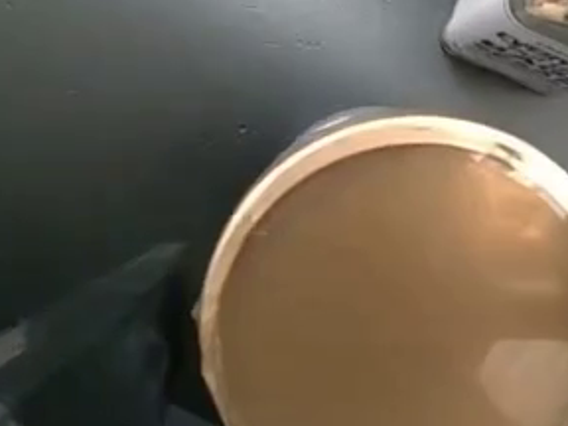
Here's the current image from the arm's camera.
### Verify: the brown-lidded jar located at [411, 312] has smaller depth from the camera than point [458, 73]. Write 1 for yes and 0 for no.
1

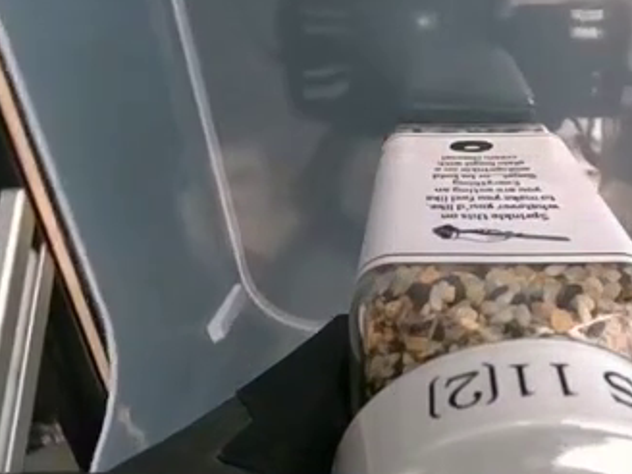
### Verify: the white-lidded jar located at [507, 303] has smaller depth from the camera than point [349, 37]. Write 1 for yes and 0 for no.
1

